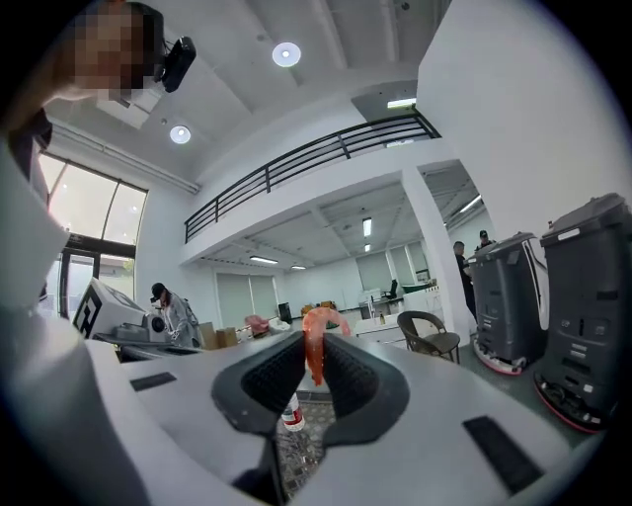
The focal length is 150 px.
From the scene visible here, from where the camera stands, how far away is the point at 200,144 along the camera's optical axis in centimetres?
309.6

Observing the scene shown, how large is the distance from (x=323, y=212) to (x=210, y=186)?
3161mm

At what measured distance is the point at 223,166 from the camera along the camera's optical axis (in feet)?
10.366

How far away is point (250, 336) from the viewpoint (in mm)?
4619

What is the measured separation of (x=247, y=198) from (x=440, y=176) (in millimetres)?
3729

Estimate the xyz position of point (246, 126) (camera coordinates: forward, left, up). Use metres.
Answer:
(2.981, 1.856, 3.549)

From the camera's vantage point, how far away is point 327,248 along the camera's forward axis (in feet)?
16.734

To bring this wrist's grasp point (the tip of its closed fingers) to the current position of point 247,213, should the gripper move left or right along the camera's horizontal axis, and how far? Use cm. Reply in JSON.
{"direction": "left", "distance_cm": 117.6}

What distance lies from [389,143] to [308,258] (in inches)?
182.07

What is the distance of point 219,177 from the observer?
125.07 inches

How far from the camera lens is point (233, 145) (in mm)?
3061

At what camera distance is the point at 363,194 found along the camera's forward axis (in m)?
2.511

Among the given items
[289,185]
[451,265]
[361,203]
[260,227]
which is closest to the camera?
[451,265]

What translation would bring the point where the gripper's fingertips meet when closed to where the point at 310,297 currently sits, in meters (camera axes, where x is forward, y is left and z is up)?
(6.779, 0.252, -1.777)

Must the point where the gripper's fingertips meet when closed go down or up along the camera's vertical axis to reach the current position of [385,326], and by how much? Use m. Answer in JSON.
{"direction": "down", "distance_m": 0.735}

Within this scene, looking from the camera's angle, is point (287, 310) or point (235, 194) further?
point (287, 310)

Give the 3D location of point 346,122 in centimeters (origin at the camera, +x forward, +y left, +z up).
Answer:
(228.8, -58.8, 268.4)

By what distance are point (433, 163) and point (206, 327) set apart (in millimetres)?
5783

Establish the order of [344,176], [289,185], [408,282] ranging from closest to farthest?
[344,176], [289,185], [408,282]

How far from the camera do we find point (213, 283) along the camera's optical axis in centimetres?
399.8

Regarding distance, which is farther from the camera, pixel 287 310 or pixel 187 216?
pixel 287 310

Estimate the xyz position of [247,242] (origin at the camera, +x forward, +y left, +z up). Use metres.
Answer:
(3.298, 1.606, 0.385)

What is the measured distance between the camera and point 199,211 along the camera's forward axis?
3158 mm

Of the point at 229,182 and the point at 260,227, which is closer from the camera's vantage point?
the point at 260,227

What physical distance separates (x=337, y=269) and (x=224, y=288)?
15.037 feet

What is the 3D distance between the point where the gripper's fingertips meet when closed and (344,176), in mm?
2166

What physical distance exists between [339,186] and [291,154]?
130.0 cm
